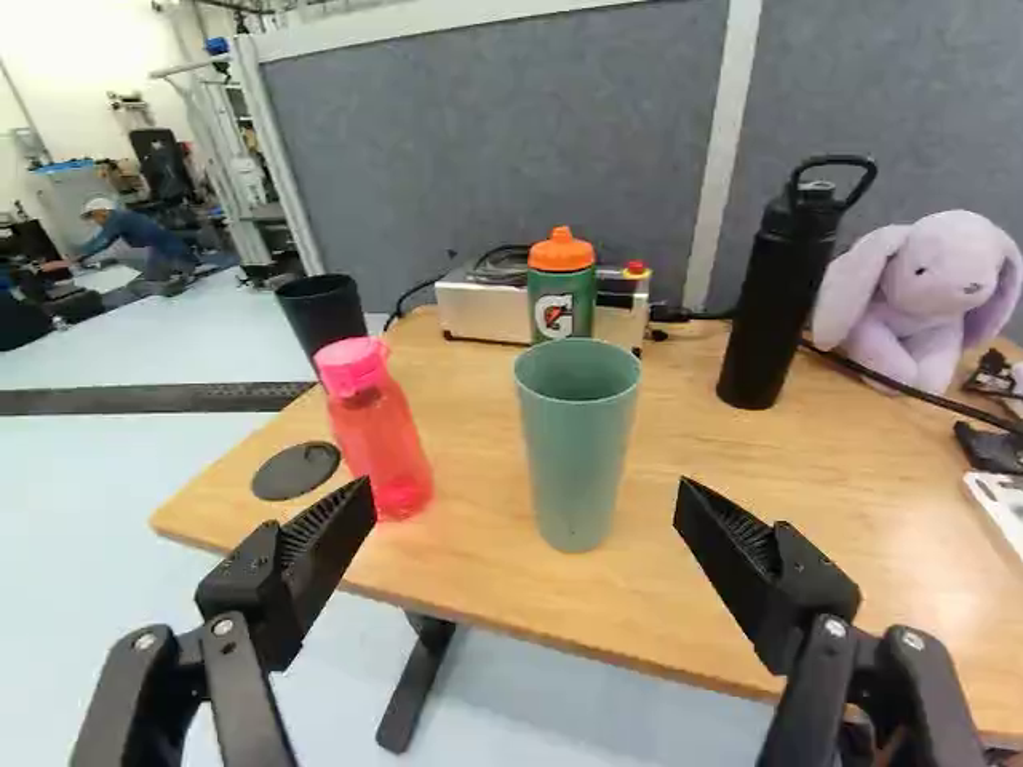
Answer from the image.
**Question:** Would a person carrying the pink bottle at pixel column 371, row 416 over to the green cup at pixel column 577, row 382 have to move it toward the right or the left side of the photo?
**Answer:** right

**Question:** The black cup at pixel column 322, row 304 is where the green bottle at pixel column 563, row 264 has to end up. Which way does it move, left or right?
**Answer:** left

**Question:** is the green cup at pixel column 577, row 382 down or up from the green bottle at pixel column 563, row 264 in the photo? one word answer
**Answer:** down

**Question:** Is the green cup at pixel column 577, row 382 too wide relative to a 4 in gripper opening? (Y/N)
**Answer:** N

**Question:** If the robot picked up the pink bottle at pixel column 371, row 416 and carried it over to the green bottle at pixel column 563, row 264, would it move up or down in the image?
**Answer:** up

